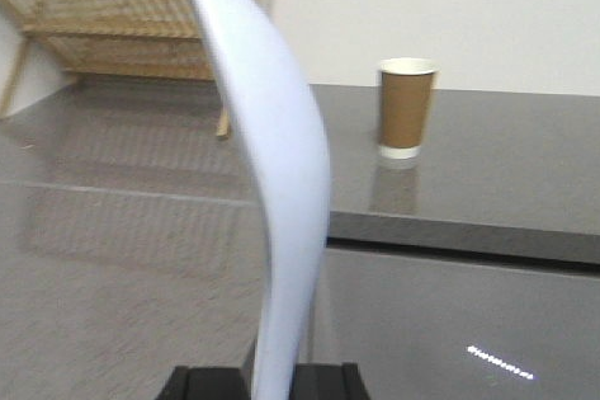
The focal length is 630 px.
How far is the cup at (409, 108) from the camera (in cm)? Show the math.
Real span: about 6.6 cm
Endpoints: (381, 108), (428, 109)
Apparent span = sqrt((428 - 381)^2 + (109 - 108)^2) = 47 px
Depth = focal length * real span / apparent span = 630 * 6.6 / 47 = 88.5 cm
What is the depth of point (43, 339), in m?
0.590
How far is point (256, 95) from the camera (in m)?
0.104
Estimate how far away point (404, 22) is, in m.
1.227
